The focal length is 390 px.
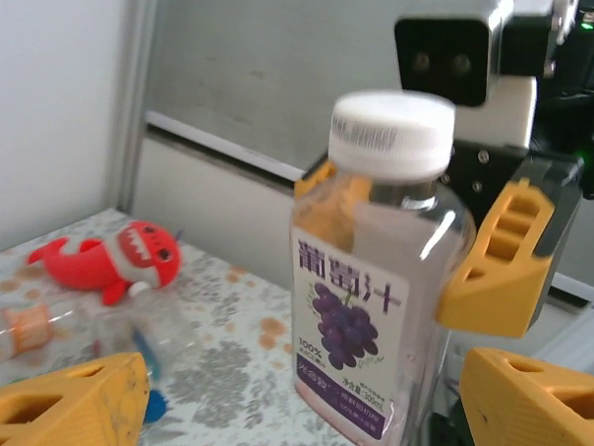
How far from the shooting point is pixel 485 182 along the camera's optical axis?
183 mm

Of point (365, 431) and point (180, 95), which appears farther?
point (180, 95)

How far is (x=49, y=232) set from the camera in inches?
27.95

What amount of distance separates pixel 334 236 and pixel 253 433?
0.44 meters

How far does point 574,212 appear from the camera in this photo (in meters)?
0.14

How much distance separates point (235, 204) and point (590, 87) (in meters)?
0.75

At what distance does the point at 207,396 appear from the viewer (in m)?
0.51

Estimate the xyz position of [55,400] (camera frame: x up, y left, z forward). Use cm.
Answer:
(-3.2, 4.4, 6.9)

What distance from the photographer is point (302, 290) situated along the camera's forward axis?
0.526 feet

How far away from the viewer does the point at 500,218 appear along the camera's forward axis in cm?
14.4

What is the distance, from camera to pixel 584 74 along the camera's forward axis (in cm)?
22.0

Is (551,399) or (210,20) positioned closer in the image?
(551,399)

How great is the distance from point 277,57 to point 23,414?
0.78 meters

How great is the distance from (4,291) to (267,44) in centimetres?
61.5

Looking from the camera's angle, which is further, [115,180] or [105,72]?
[115,180]

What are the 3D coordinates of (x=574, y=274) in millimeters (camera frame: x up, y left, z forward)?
(-93, -507, 700)

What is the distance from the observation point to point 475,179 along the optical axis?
185mm

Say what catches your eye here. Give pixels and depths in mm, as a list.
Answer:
- red plush shark (114,260): 599 mm
